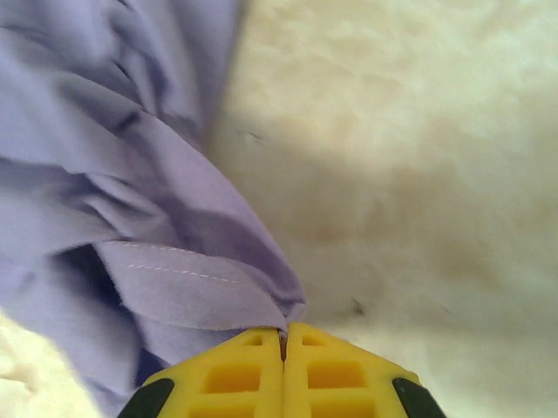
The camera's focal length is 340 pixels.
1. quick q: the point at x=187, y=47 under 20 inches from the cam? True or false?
True
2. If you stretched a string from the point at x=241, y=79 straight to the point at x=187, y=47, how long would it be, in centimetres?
Roughly 3 centimetres
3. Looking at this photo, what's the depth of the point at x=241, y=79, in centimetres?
Roughly 19 centimetres
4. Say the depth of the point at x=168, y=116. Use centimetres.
Roughly 16 centimetres
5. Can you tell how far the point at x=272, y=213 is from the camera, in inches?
Roughly 7 inches
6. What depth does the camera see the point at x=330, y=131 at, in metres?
Roughly 0.17 metres
